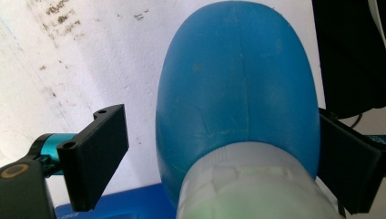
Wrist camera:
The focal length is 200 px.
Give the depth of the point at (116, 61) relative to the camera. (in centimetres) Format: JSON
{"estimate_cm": 22.0}
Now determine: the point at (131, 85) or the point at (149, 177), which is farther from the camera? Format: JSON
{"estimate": "point at (149, 177)"}
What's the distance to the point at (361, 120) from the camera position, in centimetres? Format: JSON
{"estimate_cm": 89.0}
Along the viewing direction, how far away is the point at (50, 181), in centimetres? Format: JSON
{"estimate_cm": 28.3}
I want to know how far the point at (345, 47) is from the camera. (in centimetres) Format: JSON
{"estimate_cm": 28.8}
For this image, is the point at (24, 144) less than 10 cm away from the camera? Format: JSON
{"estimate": false}
